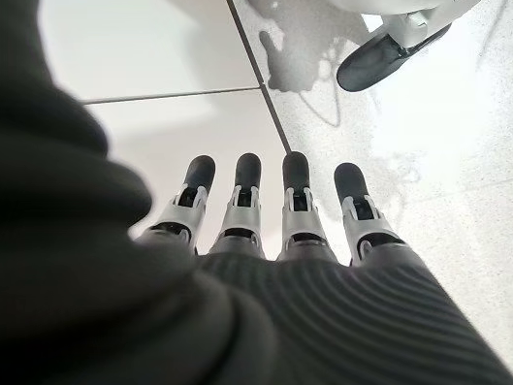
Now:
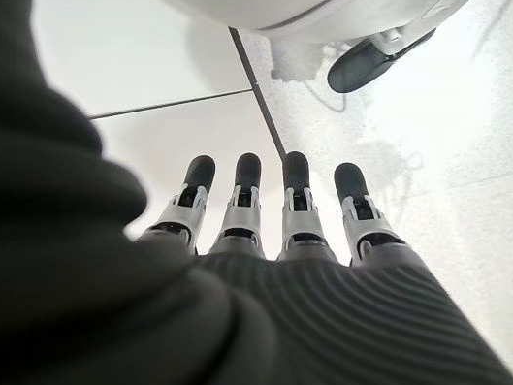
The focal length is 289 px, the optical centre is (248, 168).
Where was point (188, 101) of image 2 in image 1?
[192, 93]
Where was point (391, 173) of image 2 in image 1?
[403, 175]
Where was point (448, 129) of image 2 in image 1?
[464, 129]
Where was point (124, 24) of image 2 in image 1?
[129, 11]
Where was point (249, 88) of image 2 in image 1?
[257, 86]
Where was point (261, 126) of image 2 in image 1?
[269, 126]
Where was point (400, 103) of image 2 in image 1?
[413, 102]
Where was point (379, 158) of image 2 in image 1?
[391, 160]
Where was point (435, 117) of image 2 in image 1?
[450, 117]
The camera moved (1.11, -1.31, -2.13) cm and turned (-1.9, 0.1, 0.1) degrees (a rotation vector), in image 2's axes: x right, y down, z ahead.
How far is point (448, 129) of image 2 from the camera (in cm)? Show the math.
Match in image 1: (464, 129)
Lens distortion: small
Corrected for the turn = (464, 129) rotated by (1.9, -0.1, -0.1) degrees = (464, 119)
Disparity in x = 464 − 448 = 16 px
Pixels from centre = 464 − 248 = 216 px
Depth = (focal length × move right − pixels from centre × move ahead) ÷ disparity = (289 × 1.11 − 216 × (-2.13)) ÷ 16 = (320.79 − (-460.08)) ÷ 16 = 780.87 ÷ 16 = 48.8 cm
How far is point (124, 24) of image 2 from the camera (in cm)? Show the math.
Match in image 1: (129, 11)
Lens distortion: small
Corrected for the turn = (129, 11) rotated by (1.9, -0.1, -0.1) degrees = (126, -2)
Disparity in y = -2 − 24 = -26 px
Pixels from centre = -2 − 168 = -170 px
Depth = (focal length × move down − pixels from centre × move ahead) ÷ disparity = (289 × (-1.31) − (-170) × (-2.13)) ÷ (-26) = (-378.59 − 362.1) ÷ (-26) = -740.69 ÷ (-26) = 28.5 cm
